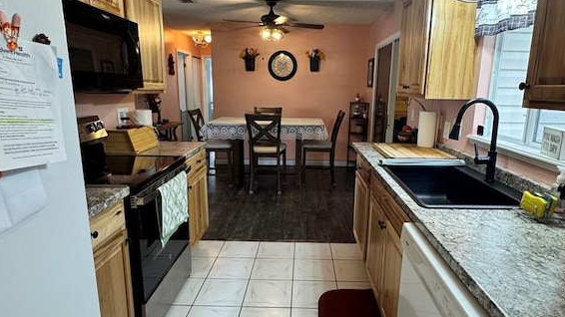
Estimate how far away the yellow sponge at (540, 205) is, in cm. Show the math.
Opposite edges: (519, 203), (555, 209)
Actual size ≈ 14.0 cm
Size in the image = sqrt((555 - 519)^2 + (209 - 203)^2) = 36 px
Focal length ≈ 330 px
Depth = focal length * actual size / size in the image = 330 * 14.0 / 36 = 128.3 cm
